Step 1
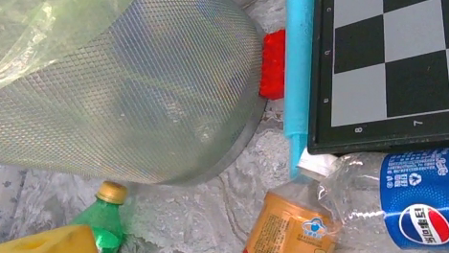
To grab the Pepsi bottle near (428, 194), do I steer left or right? right
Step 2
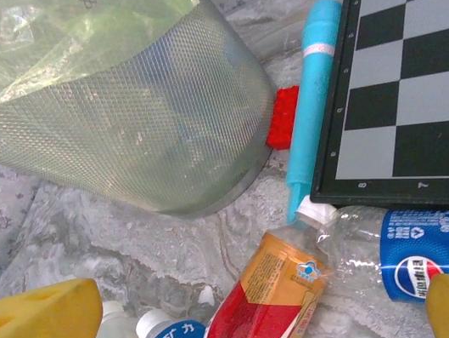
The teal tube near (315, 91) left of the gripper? no
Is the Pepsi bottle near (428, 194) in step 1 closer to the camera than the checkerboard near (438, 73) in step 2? yes
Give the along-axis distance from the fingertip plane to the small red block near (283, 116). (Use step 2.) 25.4 centimeters
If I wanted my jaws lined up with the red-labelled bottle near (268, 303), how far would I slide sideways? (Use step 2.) 0.4 centimeters to the right
